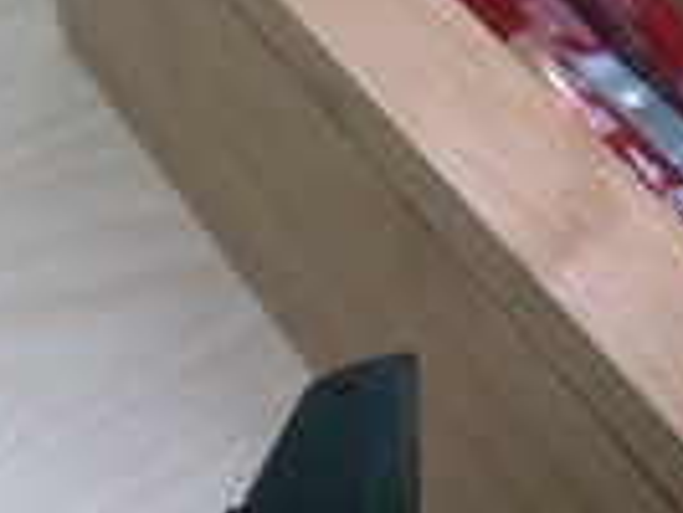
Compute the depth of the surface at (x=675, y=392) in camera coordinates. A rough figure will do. Approximately 13 cm
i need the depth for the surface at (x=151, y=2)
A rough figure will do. Approximately 23 cm
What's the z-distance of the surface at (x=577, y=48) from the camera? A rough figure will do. Approximately 20 cm
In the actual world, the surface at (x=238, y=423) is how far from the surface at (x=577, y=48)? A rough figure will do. Approximately 10 cm
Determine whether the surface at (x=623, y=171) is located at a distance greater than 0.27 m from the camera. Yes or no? No
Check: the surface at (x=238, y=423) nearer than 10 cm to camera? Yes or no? No
